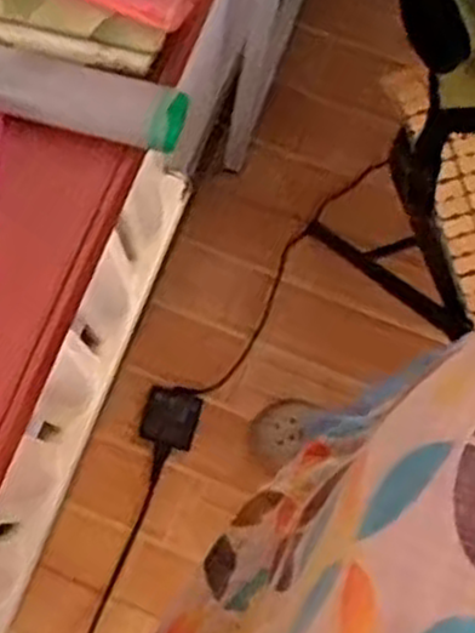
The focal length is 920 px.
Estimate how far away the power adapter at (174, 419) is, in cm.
132.8
